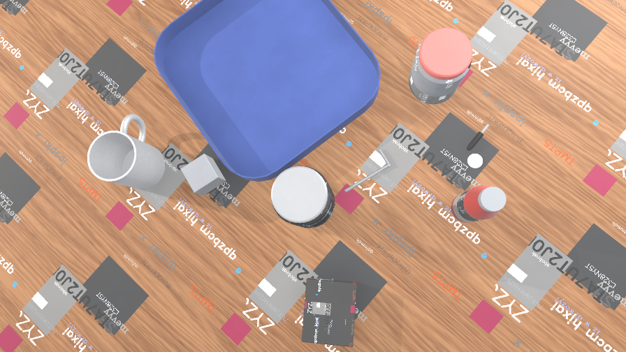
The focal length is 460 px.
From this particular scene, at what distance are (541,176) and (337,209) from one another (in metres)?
0.31

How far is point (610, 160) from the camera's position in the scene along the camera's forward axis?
687 mm

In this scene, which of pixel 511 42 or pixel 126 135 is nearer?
pixel 126 135

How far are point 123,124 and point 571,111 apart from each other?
0.68 m

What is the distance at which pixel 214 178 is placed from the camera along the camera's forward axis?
2.294ft

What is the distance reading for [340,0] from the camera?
2.519 ft

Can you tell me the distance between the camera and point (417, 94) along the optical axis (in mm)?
709

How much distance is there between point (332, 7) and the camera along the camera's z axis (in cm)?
73.5

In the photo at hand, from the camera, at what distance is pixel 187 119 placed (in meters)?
0.77

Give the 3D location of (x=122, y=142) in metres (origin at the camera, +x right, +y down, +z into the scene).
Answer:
(-0.301, -0.052, 0.722)

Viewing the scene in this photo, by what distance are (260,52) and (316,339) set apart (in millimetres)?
467

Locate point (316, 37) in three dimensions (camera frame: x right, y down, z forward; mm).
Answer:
(5, -231, 759)

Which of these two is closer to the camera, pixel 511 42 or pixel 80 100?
pixel 511 42

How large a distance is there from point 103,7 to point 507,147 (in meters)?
0.73

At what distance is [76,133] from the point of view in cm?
78.1

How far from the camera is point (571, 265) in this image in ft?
2.20

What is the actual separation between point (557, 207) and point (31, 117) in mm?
875

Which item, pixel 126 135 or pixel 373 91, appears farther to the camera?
pixel 373 91

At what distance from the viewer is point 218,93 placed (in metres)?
0.76

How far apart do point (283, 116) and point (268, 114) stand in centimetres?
2.5

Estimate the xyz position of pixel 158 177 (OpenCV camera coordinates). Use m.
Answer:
(-0.252, 0.003, 0.746)

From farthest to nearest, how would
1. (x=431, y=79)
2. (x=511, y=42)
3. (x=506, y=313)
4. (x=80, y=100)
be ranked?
1. (x=80, y=100)
2. (x=511, y=42)
3. (x=506, y=313)
4. (x=431, y=79)

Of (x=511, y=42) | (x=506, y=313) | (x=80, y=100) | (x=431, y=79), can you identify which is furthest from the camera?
(x=80, y=100)
